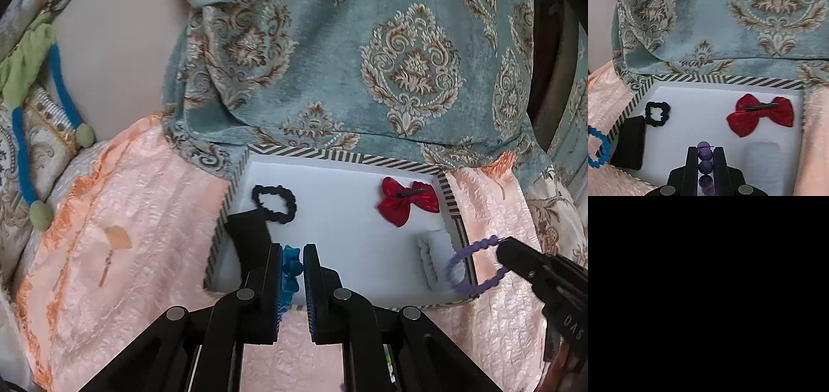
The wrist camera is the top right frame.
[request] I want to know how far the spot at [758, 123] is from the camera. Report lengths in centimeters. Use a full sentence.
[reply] The camera's distance to the spot at [758, 123] comes out to 30.0 cm.
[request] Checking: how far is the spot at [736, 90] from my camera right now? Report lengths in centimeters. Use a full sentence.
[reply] Seen from the camera, the spot at [736, 90] lies at a depth of 36.4 cm.
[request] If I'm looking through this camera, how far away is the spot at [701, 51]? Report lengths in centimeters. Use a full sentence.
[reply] The spot at [701, 51] lies at roughly 43.3 cm from the camera.
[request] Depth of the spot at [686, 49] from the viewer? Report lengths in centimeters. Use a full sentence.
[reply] The spot at [686, 49] is at a depth of 45.5 cm.
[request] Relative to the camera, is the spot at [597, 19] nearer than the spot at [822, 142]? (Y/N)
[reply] N.
